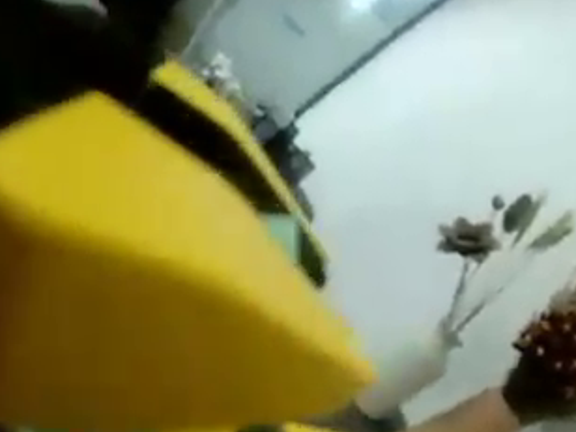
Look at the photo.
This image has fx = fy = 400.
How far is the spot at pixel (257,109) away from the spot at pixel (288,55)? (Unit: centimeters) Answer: 86.9 cm
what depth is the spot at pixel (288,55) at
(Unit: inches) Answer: 85.8 in
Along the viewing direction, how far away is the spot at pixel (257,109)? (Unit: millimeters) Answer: 1504 mm
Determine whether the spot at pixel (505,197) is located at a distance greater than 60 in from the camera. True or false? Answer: false
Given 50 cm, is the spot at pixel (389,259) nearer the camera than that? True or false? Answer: false
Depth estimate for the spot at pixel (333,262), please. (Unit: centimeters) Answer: 98.6 cm
